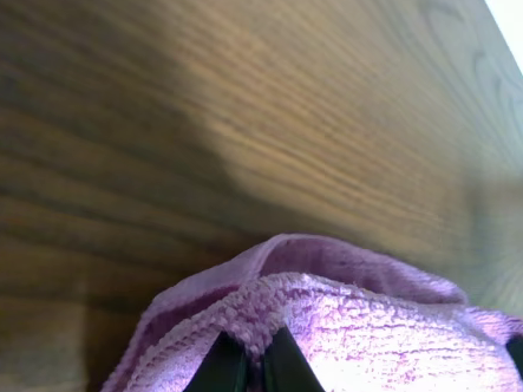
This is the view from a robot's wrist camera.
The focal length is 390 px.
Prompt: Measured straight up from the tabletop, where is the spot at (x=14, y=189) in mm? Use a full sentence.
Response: The spot at (x=14, y=189) is 0 millimeters above the tabletop.

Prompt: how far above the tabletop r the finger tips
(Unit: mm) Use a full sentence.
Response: To bring its tips level with the tabletop, the hand must descend 48 millimeters.

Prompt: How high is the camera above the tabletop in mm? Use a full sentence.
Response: The camera is 116 millimeters above the tabletop.

